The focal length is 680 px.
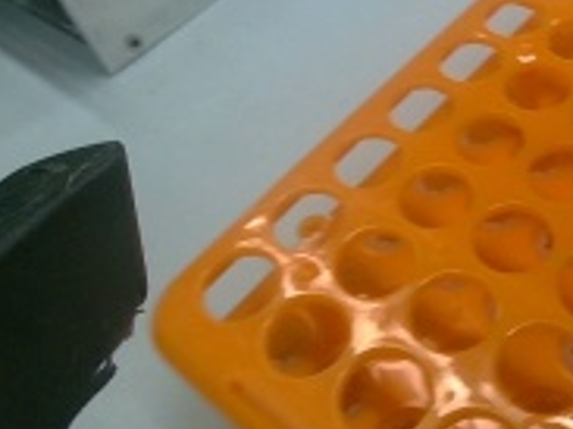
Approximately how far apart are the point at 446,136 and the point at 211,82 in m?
0.147

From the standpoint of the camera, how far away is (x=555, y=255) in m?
0.142

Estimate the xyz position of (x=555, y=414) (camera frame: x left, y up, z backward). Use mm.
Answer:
(-50, -38, -122)

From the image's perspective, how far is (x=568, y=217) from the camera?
146mm

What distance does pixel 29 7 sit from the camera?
33.8 centimetres

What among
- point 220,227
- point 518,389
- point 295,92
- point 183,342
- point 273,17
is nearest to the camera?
point 518,389

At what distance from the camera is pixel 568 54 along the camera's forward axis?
0.185m

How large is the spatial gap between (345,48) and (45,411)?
0.233 m

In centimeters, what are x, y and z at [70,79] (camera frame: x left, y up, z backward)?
(9.4, 6.1, -32.6)

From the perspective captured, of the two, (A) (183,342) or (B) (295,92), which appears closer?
(A) (183,342)

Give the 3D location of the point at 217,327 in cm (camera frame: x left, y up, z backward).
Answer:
(1.4, -2.5, -15.8)

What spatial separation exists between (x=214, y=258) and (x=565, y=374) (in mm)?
85

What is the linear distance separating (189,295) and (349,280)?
3.7cm

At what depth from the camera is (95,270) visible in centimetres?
8.5

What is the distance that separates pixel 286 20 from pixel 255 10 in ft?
0.064

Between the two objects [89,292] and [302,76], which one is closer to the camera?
[89,292]

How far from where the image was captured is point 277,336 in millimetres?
154

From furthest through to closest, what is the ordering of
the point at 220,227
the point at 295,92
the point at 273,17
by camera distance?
1. the point at 273,17
2. the point at 295,92
3. the point at 220,227

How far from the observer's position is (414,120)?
0.191 meters

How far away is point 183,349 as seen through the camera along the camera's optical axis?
0.519ft

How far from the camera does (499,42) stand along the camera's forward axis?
0.188 metres

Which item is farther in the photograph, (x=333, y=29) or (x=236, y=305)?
(x=333, y=29)

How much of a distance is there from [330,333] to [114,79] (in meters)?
0.205
